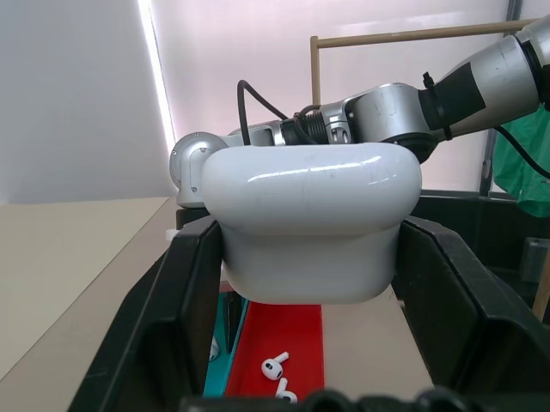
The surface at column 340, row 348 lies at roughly 29.5 cm from the camera.
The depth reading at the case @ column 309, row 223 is 8.1 cm.
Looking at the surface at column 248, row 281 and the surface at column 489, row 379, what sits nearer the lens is the surface at column 489, row 379.
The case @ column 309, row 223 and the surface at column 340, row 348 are 24.9 cm apart.
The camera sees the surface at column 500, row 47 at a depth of 26.6 cm.
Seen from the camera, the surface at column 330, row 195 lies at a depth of 7.8 cm.
